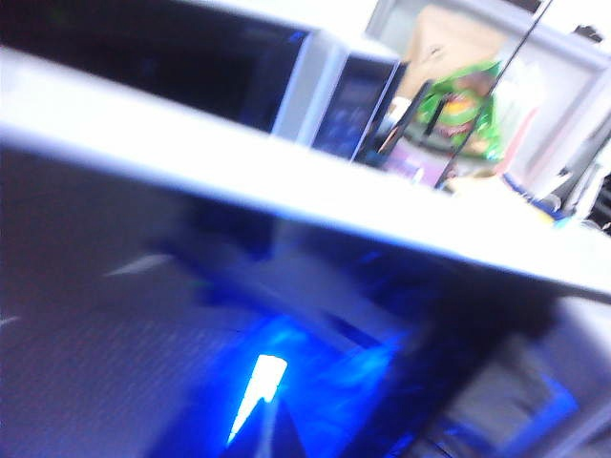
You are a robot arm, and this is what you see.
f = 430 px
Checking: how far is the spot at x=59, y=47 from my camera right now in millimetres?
206 mm.
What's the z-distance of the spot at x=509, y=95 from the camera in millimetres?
904 mm.
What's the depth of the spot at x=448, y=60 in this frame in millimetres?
964 mm.
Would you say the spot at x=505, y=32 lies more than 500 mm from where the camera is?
Yep.
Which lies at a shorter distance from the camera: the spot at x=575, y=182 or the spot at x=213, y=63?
The spot at x=213, y=63.
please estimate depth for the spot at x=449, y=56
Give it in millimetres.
967 mm.
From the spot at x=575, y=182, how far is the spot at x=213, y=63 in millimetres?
2091 mm.
